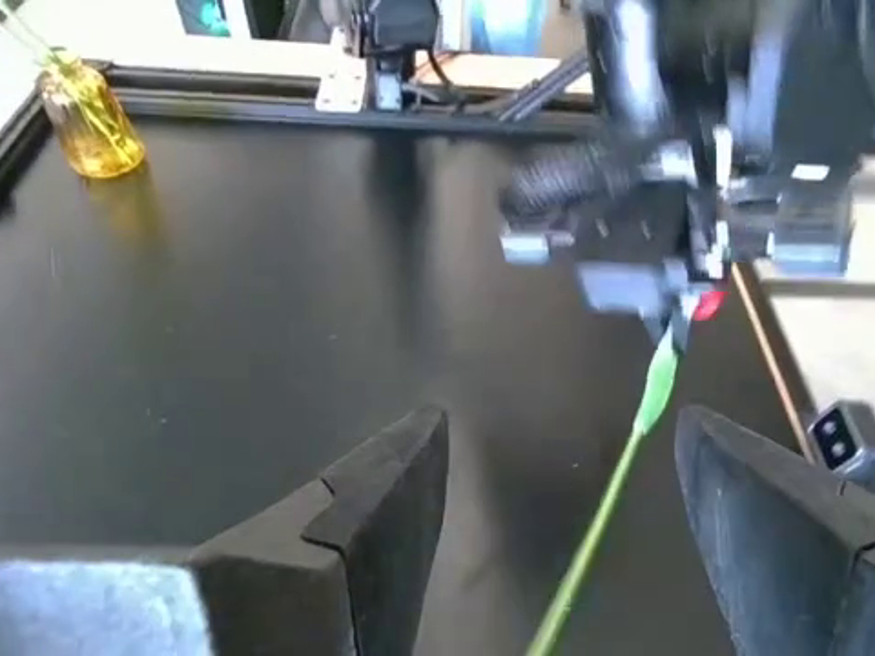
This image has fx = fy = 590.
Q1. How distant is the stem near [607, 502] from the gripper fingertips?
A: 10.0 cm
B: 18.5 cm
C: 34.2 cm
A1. C

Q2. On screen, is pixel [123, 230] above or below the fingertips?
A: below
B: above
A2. B

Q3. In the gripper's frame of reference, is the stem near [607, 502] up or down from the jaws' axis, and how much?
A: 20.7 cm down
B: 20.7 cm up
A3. A

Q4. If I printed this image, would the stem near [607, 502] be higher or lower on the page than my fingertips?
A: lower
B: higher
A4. A

